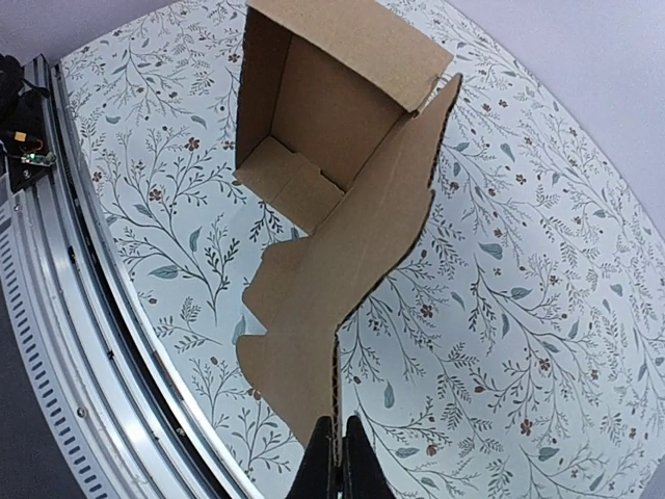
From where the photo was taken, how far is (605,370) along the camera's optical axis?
1.141ft

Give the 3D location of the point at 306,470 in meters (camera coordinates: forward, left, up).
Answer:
(0.069, 0.006, -0.050)

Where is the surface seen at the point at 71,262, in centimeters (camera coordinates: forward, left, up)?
(32.4, 29.7, -1.7)

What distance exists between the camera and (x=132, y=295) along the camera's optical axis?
1.056 feet

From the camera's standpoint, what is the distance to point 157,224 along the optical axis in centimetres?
35.1

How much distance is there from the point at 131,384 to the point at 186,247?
5.96 inches

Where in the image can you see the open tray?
[312,125]

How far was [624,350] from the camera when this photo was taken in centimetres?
36.0

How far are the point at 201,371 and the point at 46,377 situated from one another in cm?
18.6

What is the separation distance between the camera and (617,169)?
0.478 meters

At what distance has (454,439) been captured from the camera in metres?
0.308

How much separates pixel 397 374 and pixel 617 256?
0.387m

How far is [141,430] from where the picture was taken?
0.902 ft

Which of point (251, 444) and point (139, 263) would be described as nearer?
point (251, 444)

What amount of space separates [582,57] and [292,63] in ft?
1.745

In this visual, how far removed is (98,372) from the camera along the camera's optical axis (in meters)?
0.288

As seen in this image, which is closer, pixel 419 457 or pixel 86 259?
pixel 419 457

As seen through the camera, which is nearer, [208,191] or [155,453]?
[155,453]
